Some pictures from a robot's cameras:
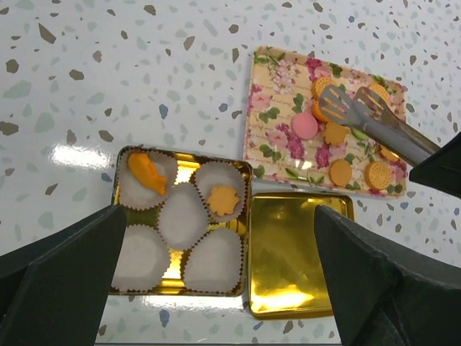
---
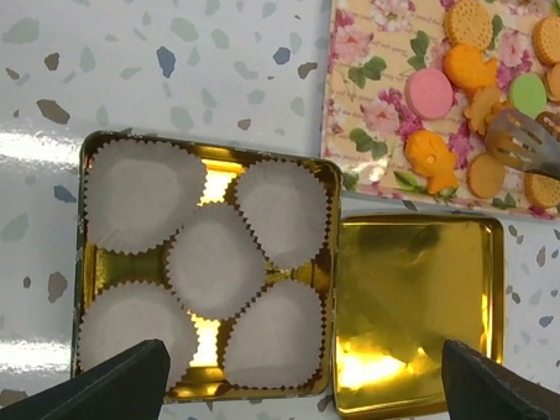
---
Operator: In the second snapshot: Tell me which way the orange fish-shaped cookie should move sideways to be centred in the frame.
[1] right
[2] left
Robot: [2] left
